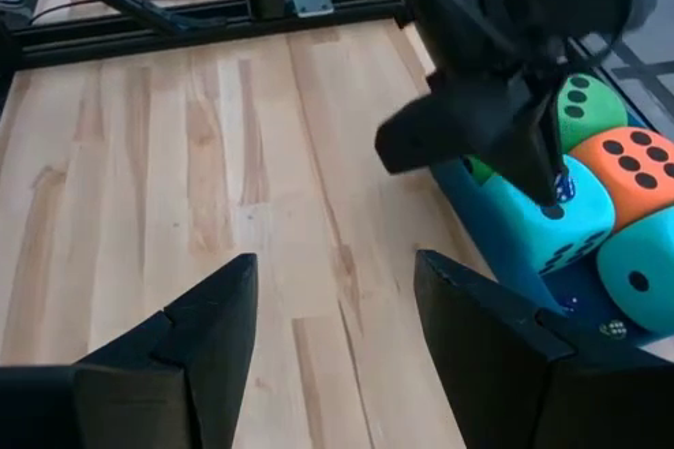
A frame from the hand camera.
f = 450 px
[request] How far across, left or right, is the blue tray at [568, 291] from the jaws?
A. 8.6 inches to the left
B. 8.6 inches to the right
[reply] B
[request] how far forward must the claw go to be level with the teal die at [670, 259]
A. 3.5 inches
B. 7.4 inches
C. 1.6 inches
D. 16.0 inches
[reply] B
[request] How far must you still advance to be level with the blue tray?
A. 1.9 inches
B. 4.2 inches
C. 0.9 inches
D. 9.3 inches
[reply] D
[request] Which one, up or down in the camera frame, makes the tool point straight at the blue tray?
A. down
B. up
[reply] A
